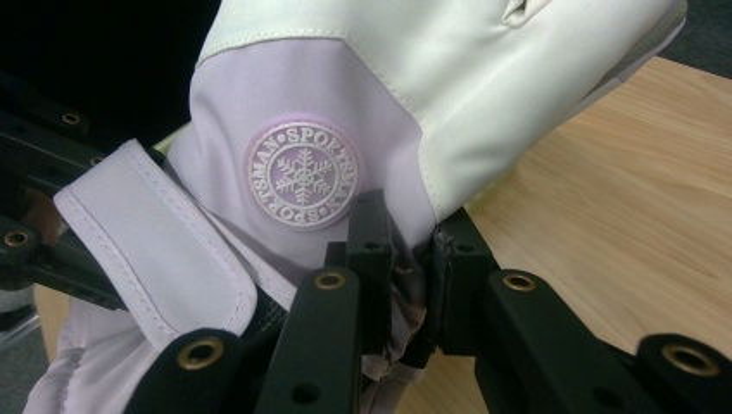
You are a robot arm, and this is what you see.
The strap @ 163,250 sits 0.088 m from the camera.
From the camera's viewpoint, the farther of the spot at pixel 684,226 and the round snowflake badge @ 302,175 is the spot at pixel 684,226.
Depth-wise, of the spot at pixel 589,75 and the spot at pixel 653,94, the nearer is the spot at pixel 589,75.
